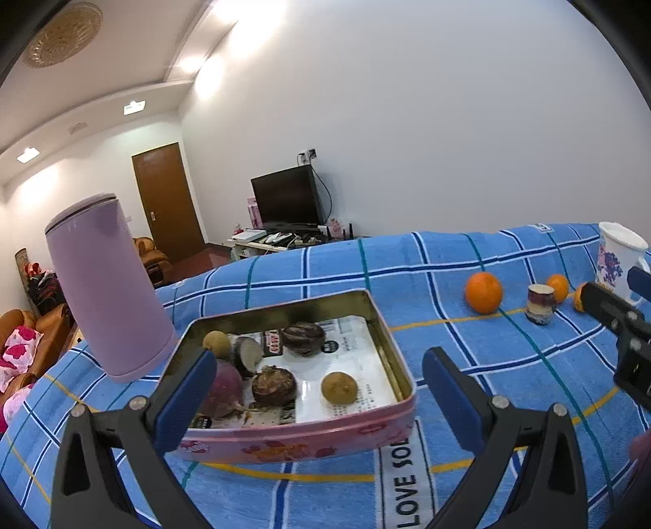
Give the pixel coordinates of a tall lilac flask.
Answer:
(102, 285)

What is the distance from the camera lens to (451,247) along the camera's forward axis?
11.69 inches

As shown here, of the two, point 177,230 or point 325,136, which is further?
point 177,230

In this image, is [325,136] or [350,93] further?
[325,136]

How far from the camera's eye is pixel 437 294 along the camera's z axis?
10.97 inches

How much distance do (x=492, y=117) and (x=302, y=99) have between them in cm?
130.4

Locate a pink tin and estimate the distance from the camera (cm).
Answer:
(309,440), 12.9 cm

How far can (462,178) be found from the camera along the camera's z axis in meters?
1.034

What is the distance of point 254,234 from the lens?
87.06 inches

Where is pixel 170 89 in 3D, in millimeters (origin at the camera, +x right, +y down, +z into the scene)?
(-2202, -2803, 2377)

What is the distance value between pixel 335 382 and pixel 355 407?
2.9 cm

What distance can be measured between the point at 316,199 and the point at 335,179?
193 mm

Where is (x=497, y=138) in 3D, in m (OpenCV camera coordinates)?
(0.834, -0.654, 0.801)

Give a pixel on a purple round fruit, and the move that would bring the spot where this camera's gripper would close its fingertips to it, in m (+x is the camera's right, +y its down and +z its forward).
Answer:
(226, 387), offset (-0.073, 0.051, 0.044)

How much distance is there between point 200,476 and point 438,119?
1.451m

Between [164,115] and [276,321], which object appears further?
[164,115]

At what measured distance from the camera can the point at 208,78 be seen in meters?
2.173

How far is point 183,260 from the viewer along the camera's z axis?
3.848 meters

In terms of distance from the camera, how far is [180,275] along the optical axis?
3.156 meters

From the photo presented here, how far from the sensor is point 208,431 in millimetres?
126
